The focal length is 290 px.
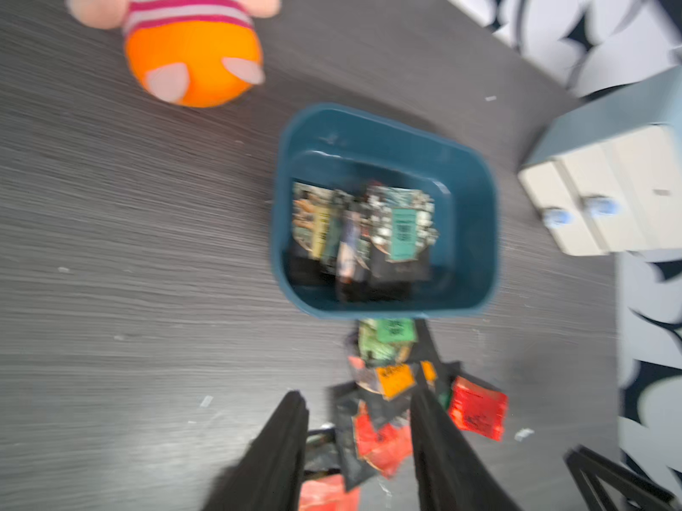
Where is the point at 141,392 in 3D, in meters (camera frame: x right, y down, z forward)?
(-0.151, 0.098, 0.226)

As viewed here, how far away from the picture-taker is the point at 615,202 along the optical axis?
0.367 m

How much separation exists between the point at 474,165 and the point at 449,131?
0.100 metres

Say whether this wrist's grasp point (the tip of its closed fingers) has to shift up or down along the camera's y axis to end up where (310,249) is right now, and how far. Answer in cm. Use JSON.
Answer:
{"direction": "up", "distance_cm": 5.4}

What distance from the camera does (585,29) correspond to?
446mm

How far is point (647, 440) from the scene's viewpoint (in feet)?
1.766

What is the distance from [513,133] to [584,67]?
232mm

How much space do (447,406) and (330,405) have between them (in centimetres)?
14.6

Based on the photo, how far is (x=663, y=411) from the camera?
52.4 centimetres

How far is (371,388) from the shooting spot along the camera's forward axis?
0.286 meters

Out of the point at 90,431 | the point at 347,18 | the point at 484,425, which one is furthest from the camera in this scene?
the point at 484,425

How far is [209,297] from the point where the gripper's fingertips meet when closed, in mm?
191

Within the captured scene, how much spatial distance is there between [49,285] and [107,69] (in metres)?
0.159

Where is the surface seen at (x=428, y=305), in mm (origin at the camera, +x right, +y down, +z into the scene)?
(89, 47, 286)

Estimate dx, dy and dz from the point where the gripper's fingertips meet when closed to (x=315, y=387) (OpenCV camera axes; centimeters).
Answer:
(-2.7, 7.2, 18.5)

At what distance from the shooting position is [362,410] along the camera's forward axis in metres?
0.280

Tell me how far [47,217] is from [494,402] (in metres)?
0.480

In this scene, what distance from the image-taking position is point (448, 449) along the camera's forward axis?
0.222 feet

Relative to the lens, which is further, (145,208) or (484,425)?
(484,425)

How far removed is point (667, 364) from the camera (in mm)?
525

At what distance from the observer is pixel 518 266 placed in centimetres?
42.2

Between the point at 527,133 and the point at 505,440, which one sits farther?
the point at 527,133

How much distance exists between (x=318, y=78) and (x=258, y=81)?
0.111 m

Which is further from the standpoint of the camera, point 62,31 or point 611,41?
point 611,41

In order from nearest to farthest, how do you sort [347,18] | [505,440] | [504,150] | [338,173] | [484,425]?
[338,173]
[347,18]
[484,425]
[505,440]
[504,150]

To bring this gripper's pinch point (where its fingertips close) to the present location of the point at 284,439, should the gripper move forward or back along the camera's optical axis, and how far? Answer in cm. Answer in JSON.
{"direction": "back", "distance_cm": 2.3}

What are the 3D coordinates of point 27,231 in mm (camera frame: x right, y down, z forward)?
(-215, -15, 204)
